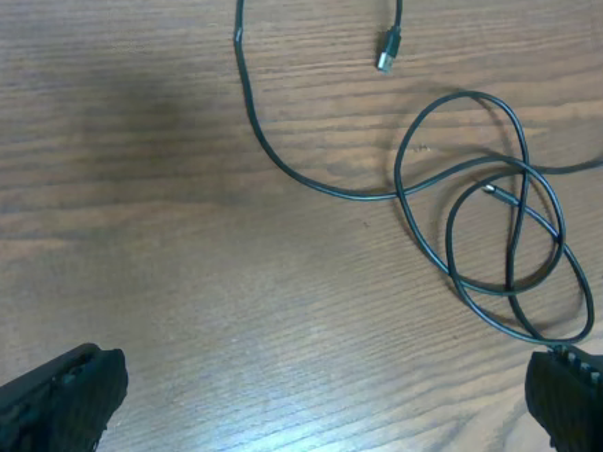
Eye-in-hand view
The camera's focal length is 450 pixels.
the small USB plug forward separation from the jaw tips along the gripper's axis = 306 mm
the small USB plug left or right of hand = right
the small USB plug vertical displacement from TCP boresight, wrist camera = up 41 mm
